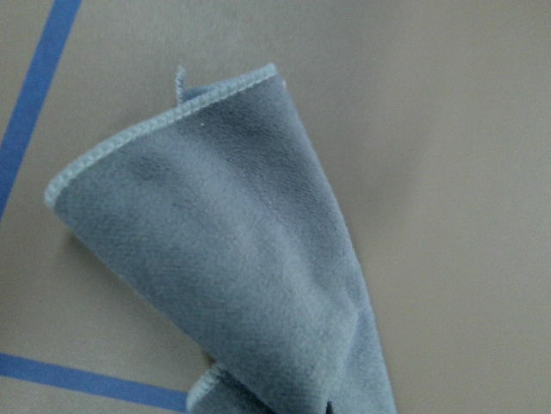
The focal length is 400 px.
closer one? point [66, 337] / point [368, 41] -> point [66, 337]
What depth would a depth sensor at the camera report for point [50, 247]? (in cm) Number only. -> 18.3
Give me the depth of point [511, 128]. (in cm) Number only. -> 24.6
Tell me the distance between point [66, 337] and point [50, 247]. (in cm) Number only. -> 4.4
